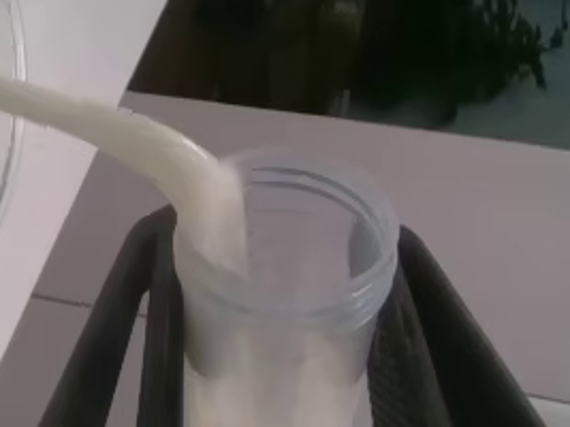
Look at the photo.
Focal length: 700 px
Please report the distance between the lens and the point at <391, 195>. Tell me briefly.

About 46.1 inches.

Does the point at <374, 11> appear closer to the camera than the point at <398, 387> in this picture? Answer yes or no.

no

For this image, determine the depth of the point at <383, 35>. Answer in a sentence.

Its depth is about 138.5 inches.

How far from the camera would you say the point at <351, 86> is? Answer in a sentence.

Its depth is about 140.1 inches.

